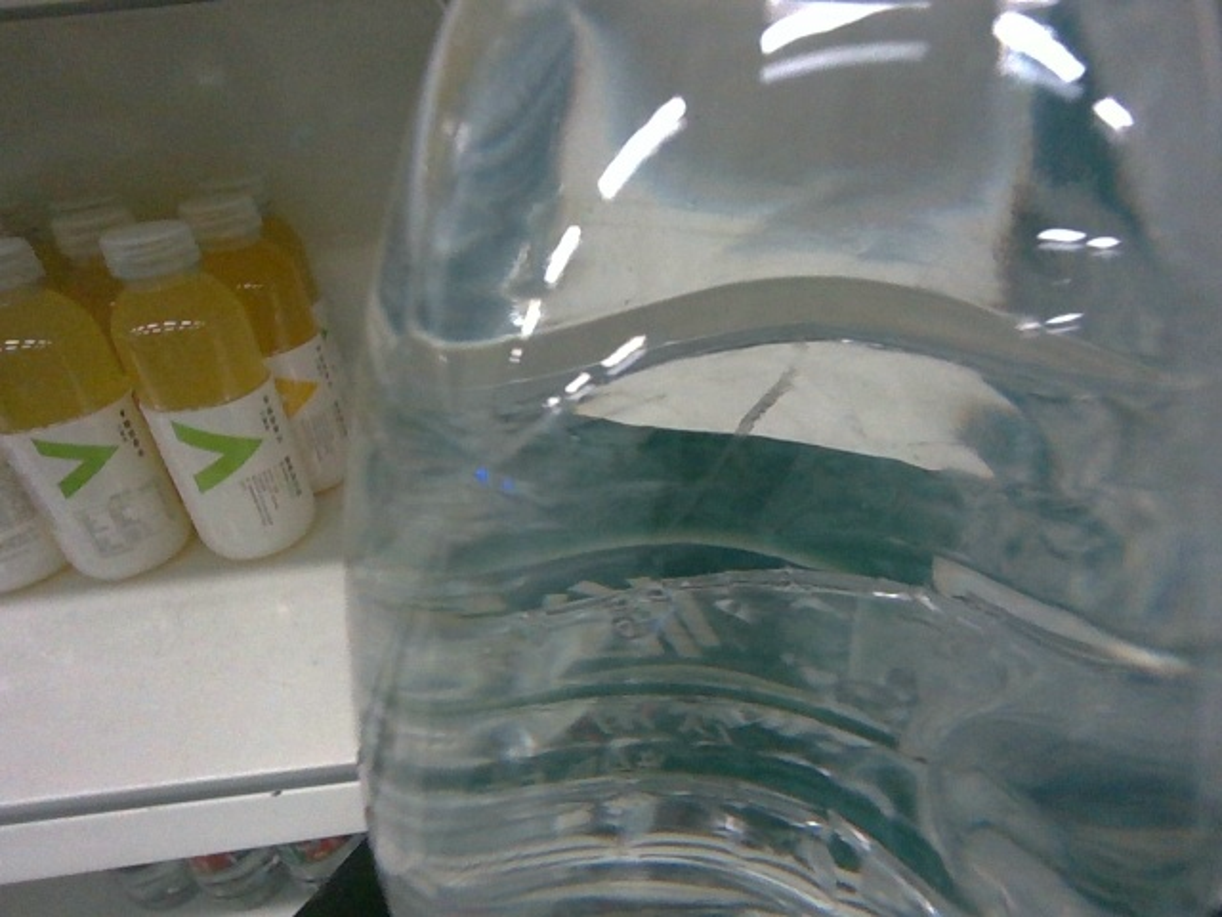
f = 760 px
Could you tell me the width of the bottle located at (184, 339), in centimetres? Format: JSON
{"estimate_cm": 6.2}
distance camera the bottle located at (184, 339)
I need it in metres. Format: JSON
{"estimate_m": 0.367}
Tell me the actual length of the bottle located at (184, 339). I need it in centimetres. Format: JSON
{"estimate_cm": 18.3}
